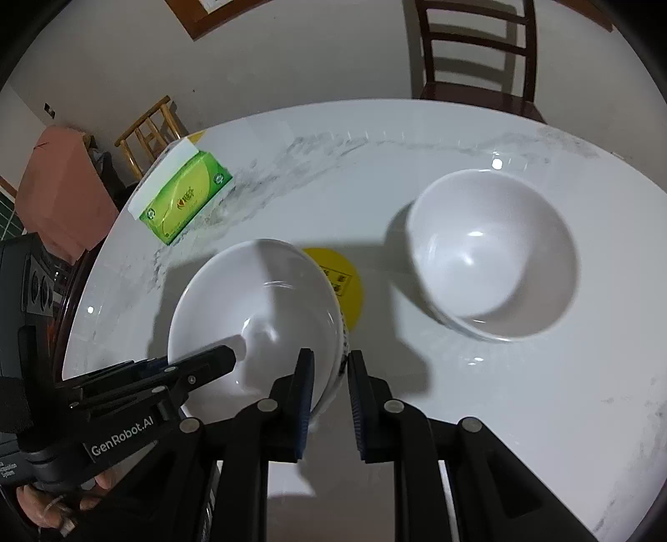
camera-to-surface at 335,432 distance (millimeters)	163
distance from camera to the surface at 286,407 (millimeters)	79
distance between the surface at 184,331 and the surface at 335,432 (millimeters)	126
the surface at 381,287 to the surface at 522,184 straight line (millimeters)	134
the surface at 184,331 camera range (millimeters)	149
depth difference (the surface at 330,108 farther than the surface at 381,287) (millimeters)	134
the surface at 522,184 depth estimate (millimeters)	126
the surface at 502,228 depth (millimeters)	161
